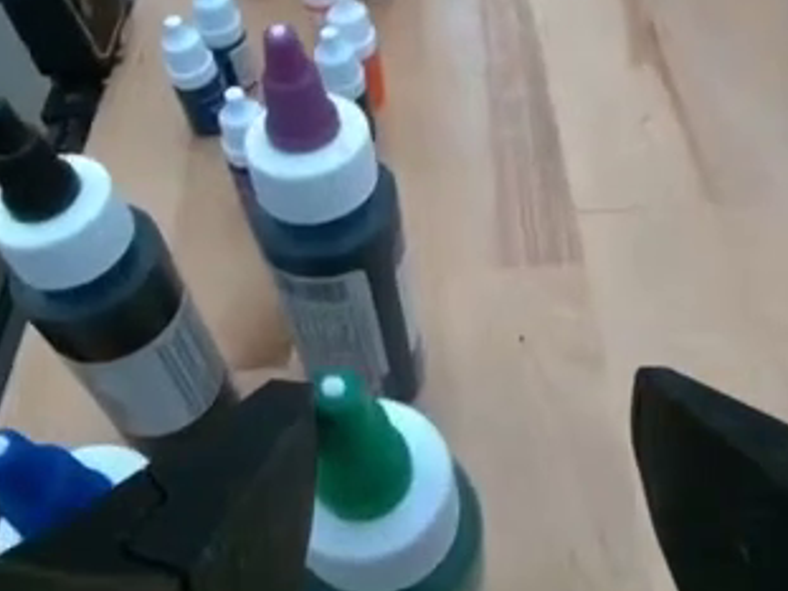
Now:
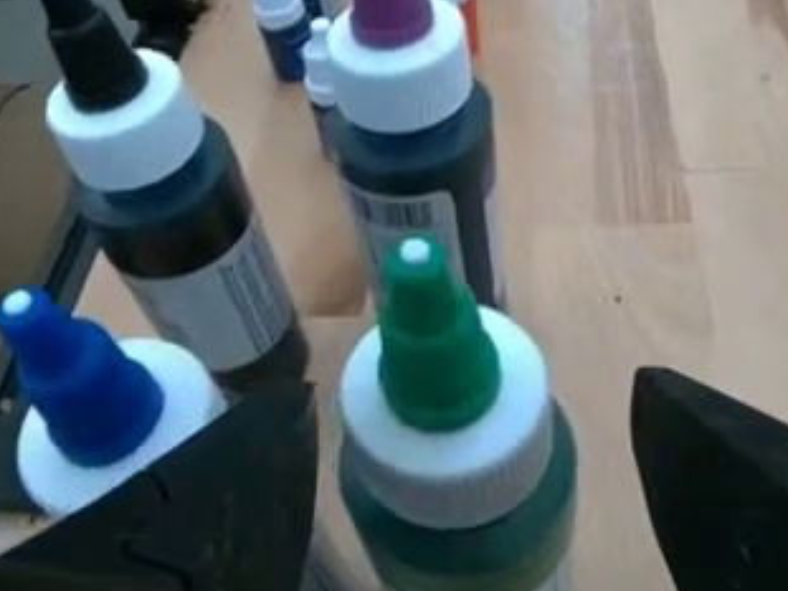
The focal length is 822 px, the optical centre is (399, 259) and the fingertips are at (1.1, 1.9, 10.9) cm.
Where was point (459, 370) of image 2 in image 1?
[377, 474]
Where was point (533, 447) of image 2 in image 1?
[441, 524]
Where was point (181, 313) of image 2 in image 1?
[121, 390]
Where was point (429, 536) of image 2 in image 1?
out of view
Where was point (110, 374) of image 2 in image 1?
[75, 490]
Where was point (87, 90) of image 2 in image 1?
[22, 203]
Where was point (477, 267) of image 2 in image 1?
[393, 334]
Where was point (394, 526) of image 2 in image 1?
out of view
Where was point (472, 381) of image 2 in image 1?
[389, 480]
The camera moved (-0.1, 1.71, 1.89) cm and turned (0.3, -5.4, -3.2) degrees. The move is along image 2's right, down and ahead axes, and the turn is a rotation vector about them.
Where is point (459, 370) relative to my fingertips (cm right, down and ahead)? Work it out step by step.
Match in image 1: (377, 474)
Lens distortion: small
Corrected for the turn = (377, 474) rotated by (-0.3, 5.4, 3.2) degrees = (442, 479)
Parallax in y = 479 - 370 = 109 px
Pixels from centre = 479 - 259 = 220 px
Depth = (focal length * move down - pixels from centre * move ahead) / parallax = (822 * 1.71 - 220 * 1.89) / 109 = (1405.62 - 415.8) / 109 = 989.82 / 109 = 9.1 cm
Right of the camera = (x - centre x) * depth / focal length = (459 - 399) * 9.1 / 822 = 0.7 cm
Down from the camera = (y - centre y) * depth / focal length = (370 - 259) * 9.1 / 822 = 1.2 cm
Offset = (right, down, depth) - fingertips = (0.7, 1.2, 9.1) - (1.1, 1.9, 10.9) = (-0.4, -0.7, -1.8) cm
Between the fingers? maybe
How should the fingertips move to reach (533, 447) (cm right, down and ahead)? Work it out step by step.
Match in image 1: (441, 524)
Lens distortion: small
Corrected for the turn = (441, 524) rotated by (-0.3, 5.4, 3.2) degrees = (504, 535)
Parallax in y = 535 - 447 = 88 px
Pixels from centre = 535 - 259 = 276 px
Depth = (focal length * move down - pixels from centre * move ahead) / parallax = (822 * 1.71 - 276 * 1.89) / 88 = (1405.62 - 521.64) / 88 = 883.98 / 88 = 10.0 cm
Right of the camera = (x - centre x) * depth / focal length = (533 - 399) * 10.0 / 822 = 1.6 cm
Down from the camera = (y - centre y) * depth / focal length = (447 - 259) * 10.0 / 822 = 2.3 cm
Offset = (right, down, depth) - fingertips = (1.6, 2.3, 10.0) - (1.1, 1.9, 10.9) = (0.5, 0.4, -0.9) cm
Between the fingers? yes
